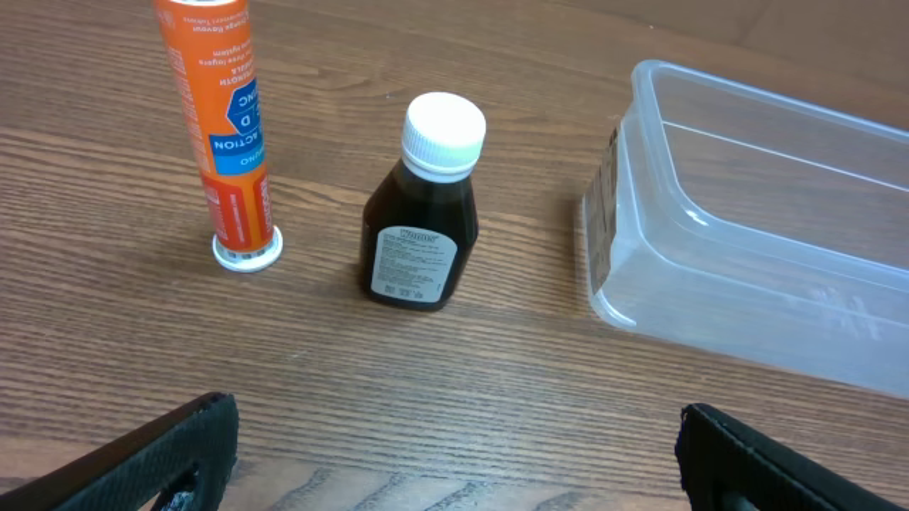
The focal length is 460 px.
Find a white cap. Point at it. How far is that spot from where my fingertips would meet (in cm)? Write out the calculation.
Where the fingertips would meet: at (451, 420), depth: about 9.5 cm
White cap: at (443, 135), depth: about 16.0 cm
Ahead = object depth - fingertip depth = 16.0 - 9.5 = 6.5 cm
Right of the fingertips: about -0.3 cm
Down from the fingertips: about -7.6 cm
Straight-line distance = sqrt(ahead^2 + right^2 + down^2) = sqrt(6.5^2 + (-0.3)^2 + (-7.6)^2) = 10.0 cm
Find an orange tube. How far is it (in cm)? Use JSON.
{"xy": [222, 128], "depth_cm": 16.9}
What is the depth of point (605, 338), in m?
0.260
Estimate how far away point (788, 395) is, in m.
0.265
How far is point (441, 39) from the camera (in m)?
0.423
